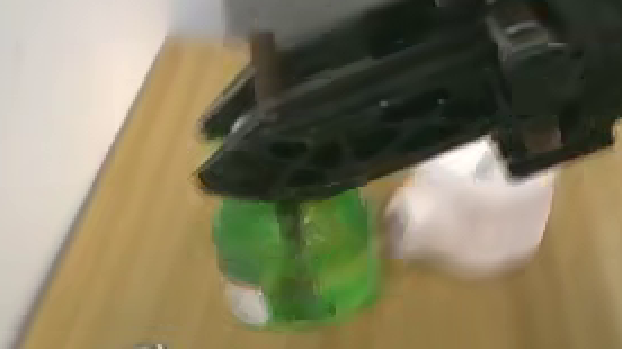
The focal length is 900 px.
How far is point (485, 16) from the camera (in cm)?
18.8
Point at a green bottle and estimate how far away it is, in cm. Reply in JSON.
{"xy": [300, 266], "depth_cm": 23.5}
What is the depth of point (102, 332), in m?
0.351
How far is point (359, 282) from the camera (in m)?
0.253
